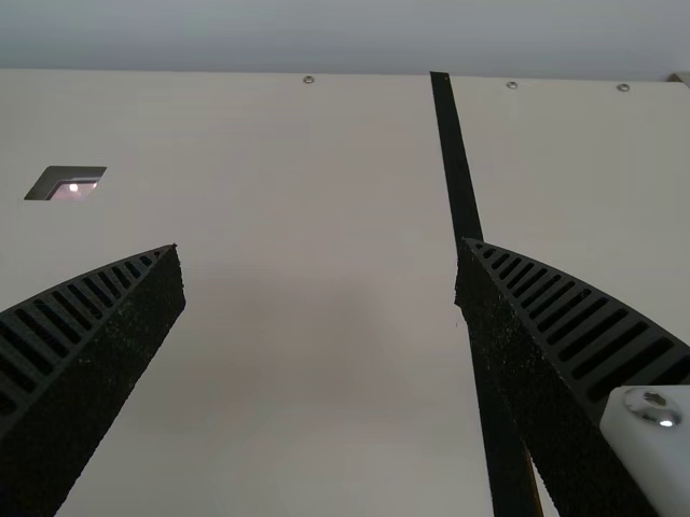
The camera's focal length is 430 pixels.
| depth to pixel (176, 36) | 56.7 cm |
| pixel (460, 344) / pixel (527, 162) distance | 23.3 cm |
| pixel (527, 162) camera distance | 43.9 cm |
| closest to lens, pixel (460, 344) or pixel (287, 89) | Pixel (460, 344) |
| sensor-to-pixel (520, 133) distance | 46.9 cm |
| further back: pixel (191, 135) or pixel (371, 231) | Pixel (191, 135) |
